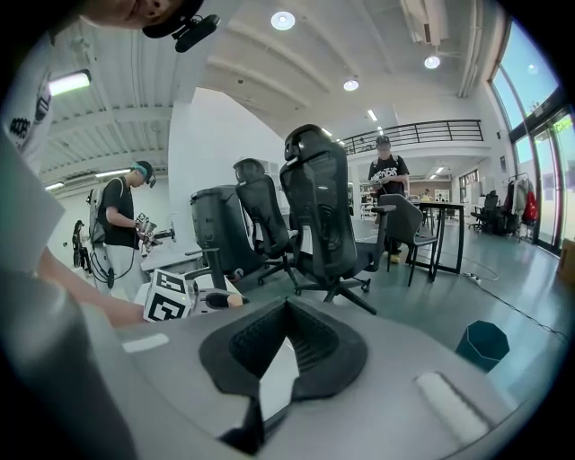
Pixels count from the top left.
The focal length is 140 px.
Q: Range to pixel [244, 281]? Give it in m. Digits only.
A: 1.40
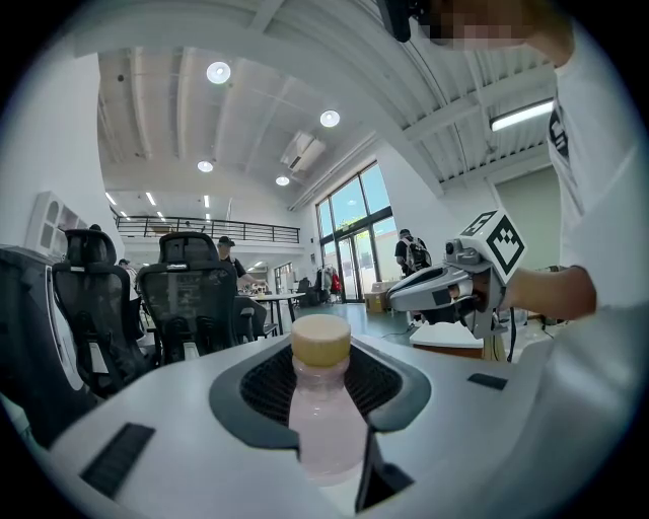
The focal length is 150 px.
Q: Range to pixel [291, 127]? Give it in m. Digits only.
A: 3.52
